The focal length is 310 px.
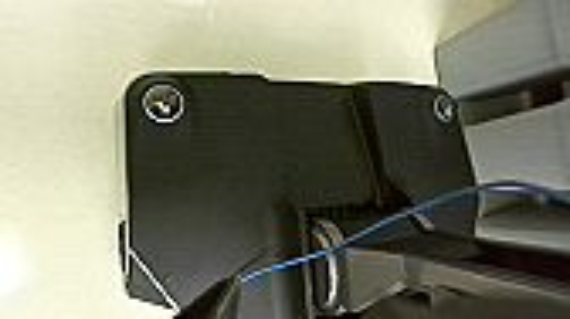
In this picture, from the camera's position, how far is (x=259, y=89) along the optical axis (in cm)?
48.5

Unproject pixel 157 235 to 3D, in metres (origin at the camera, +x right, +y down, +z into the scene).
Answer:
(-0.167, 0.101, 0.405)

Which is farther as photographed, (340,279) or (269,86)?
(269,86)

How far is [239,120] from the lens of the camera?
1.529 feet

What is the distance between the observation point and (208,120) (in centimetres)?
45.1

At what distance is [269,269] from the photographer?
425 mm

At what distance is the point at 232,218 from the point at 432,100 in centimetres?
46.5

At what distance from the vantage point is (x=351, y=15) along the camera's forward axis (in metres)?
0.93

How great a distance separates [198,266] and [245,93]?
26.0 centimetres

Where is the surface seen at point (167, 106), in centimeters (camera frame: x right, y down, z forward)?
(-16.2, -7.3, 42.6)

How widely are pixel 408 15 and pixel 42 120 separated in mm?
1058

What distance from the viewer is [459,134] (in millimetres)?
639

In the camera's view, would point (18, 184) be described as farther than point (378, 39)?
No

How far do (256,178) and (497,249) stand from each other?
0.982 feet

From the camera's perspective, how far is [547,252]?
0.27 metres

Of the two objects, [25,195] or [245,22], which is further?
[245,22]

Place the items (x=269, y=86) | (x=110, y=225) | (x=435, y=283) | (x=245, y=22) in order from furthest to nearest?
(x=245, y=22) > (x=110, y=225) > (x=269, y=86) > (x=435, y=283)

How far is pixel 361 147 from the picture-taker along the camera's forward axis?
1.899 feet

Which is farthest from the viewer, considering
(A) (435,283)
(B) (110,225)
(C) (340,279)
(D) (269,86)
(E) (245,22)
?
(E) (245,22)

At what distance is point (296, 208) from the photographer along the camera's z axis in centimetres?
48.4

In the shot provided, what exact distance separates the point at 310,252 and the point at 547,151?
2.299ft

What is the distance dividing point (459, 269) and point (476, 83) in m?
0.85

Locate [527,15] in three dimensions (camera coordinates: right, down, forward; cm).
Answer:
(65.0, -38.6, 82.2)
